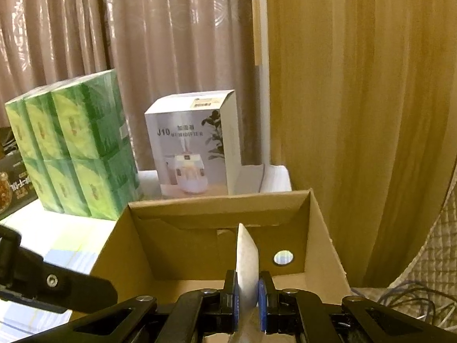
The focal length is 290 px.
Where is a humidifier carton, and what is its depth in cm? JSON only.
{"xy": [197, 145], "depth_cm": 47.2}
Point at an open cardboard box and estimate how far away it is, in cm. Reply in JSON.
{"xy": [320, 227], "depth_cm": 27.9}
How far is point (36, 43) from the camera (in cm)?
113.1
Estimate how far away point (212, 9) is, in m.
1.098
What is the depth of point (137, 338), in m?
0.067
